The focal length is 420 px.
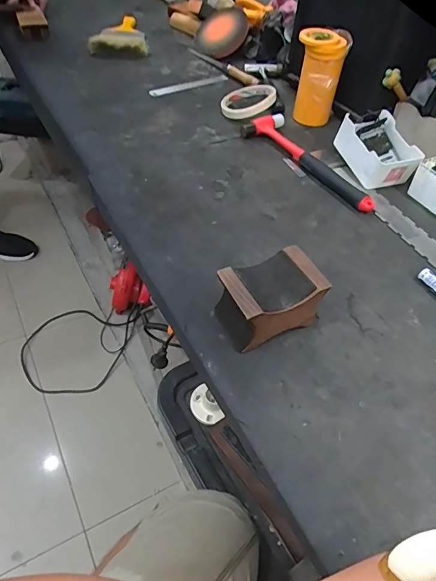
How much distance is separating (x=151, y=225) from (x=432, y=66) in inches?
17.12

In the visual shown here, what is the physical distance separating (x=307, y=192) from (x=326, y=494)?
1.307 ft

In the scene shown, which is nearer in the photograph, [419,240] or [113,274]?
[419,240]

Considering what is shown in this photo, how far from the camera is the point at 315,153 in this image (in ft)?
2.14

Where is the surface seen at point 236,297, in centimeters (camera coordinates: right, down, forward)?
(1.7, 0.6, 38.0)

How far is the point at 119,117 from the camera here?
2.222ft

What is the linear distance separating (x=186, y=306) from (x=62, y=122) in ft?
1.28

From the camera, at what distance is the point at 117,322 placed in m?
1.33

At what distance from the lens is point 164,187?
22.53 inches

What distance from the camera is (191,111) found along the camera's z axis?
704 mm

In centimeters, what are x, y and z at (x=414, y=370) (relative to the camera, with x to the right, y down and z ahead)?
(19.1, 7.8, 40.8)

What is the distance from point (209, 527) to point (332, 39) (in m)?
0.70

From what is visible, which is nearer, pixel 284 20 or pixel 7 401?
pixel 284 20

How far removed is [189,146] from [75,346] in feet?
2.84

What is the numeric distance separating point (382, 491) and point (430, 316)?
204 millimetres

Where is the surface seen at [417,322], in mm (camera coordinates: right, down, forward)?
(214, 34, 448)

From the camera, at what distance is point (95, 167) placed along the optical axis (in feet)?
1.90

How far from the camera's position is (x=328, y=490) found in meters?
0.33

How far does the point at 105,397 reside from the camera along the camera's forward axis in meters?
1.21

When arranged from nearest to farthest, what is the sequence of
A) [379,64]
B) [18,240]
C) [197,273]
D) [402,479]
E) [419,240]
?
[402,479]
[197,273]
[419,240]
[379,64]
[18,240]

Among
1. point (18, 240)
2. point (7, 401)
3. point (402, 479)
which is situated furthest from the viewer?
point (18, 240)

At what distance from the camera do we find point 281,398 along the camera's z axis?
37.9cm

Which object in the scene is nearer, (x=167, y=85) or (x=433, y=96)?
(x=433, y=96)
